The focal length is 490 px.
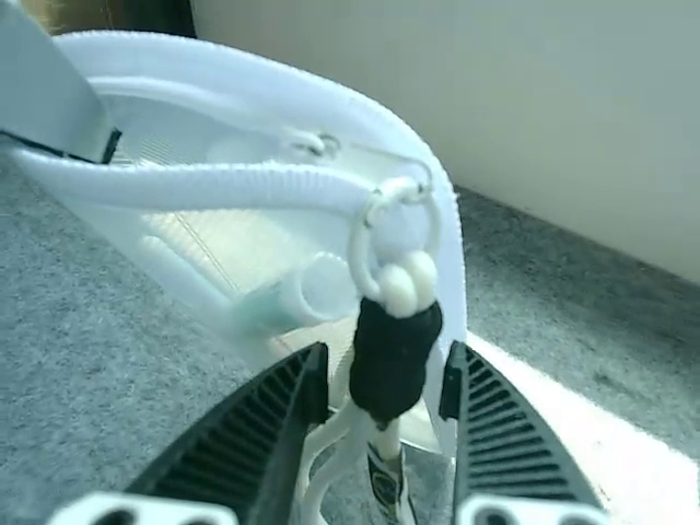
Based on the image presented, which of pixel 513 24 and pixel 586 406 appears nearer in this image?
pixel 586 406

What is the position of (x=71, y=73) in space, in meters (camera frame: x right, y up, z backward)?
(-0.068, 0.044, -0.115)

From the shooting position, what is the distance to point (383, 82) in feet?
1.496

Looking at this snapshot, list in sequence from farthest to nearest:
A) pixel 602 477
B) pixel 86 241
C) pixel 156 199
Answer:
pixel 86 241
pixel 602 477
pixel 156 199

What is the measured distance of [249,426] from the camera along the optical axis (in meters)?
0.096

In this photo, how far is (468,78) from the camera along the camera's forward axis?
0.400m

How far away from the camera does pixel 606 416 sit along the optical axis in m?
0.278

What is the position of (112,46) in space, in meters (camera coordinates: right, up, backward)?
(-0.065, 0.056, -0.128)

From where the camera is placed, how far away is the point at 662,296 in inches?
13.83

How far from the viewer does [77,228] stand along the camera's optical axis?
392 millimetres

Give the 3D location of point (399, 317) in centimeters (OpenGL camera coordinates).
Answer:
(0.8, -1.3, -11.3)

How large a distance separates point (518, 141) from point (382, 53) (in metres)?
0.146

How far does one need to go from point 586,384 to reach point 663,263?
144 mm

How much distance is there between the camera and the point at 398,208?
106 mm

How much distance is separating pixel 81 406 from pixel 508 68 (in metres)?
0.364

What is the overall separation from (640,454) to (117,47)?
0.295 m

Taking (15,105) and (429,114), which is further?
(429,114)

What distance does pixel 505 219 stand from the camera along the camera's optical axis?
1.363 feet

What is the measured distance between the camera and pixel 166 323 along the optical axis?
1.053ft

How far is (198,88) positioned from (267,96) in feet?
0.069

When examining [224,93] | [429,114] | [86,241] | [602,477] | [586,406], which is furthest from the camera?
[429,114]

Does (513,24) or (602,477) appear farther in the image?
(513,24)

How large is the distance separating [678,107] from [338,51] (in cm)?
29.2
